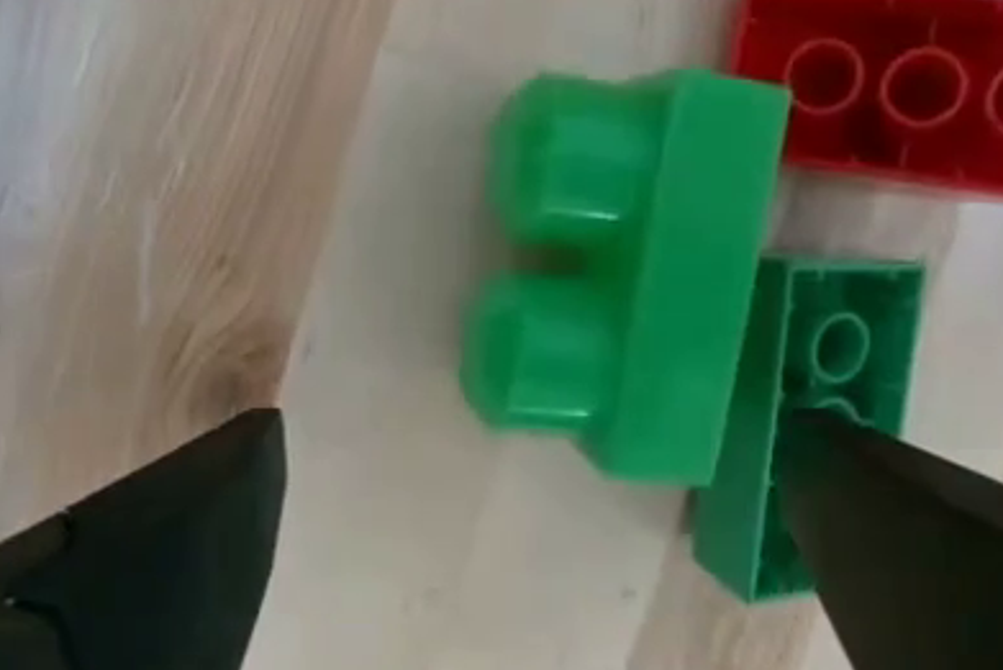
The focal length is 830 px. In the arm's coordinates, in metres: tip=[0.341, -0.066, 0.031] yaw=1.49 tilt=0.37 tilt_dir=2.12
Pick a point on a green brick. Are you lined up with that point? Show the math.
Green brick: at (632, 273)
Where the gripper would land: (487, 403)
Error right in the picture: about 0.019 m
Error up in the picture: about 0.021 m
Picture right, in the arm's axes = (cos(yaw), sin(yaw)) = (cos(1.49), sin(1.49)) = (0.081, 0.997)
Picture up, in the arm's axes = (-sin(yaw), cos(yaw)) = (-0.997, 0.081)
Move = error right * picture right + error up * picture up = 0.019 * (0.081, 0.997) + 0.021 * (-0.997, 0.081) = (-0.019, 0.021) m
Target = tip + move = (0.341, -0.066) + (-0.019, 0.021) = (0.322, -0.045) m
Distance to move = sqrt((-0.019)^2 + 0.021^2) = 0.028 m
Lined up (within 0.02 m)? 0.028 >= 0.02, so no
